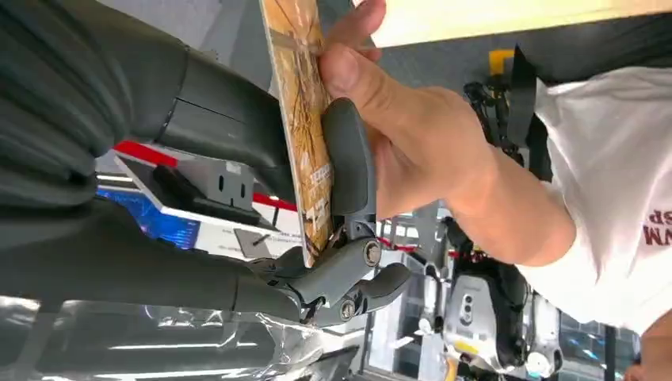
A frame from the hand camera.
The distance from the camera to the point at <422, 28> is 0.476 m.
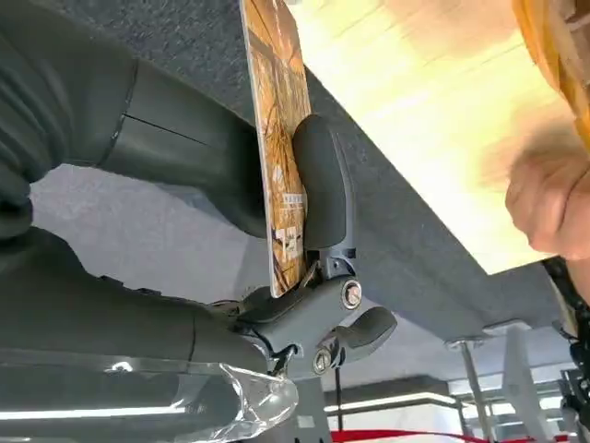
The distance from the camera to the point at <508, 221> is 0.420 m.
